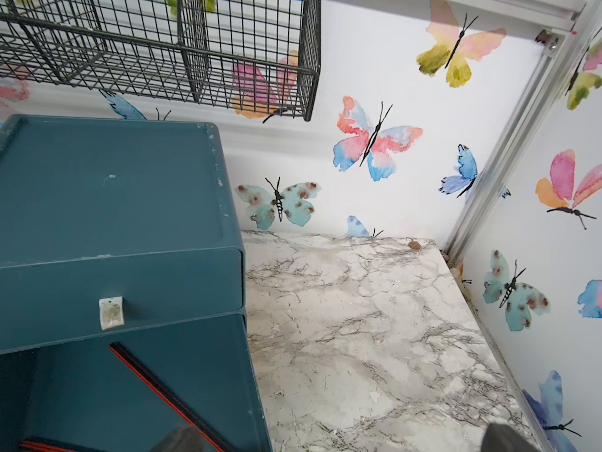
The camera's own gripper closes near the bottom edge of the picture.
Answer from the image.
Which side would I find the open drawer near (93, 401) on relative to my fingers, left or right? Left
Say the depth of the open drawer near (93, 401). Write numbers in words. Two hundred sixty-nine millimetres
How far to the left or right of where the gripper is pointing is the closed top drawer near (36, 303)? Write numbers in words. One hundred ninety-six millimetres to the left
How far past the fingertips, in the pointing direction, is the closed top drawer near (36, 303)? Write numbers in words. One hundred five millimetres
